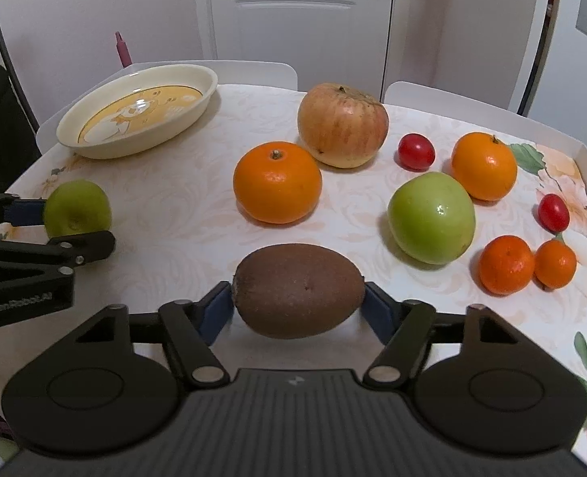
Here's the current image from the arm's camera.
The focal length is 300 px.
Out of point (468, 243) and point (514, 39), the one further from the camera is point (514, 39).
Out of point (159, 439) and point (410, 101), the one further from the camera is point (410, 101).
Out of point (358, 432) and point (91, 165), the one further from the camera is point (91, 165).
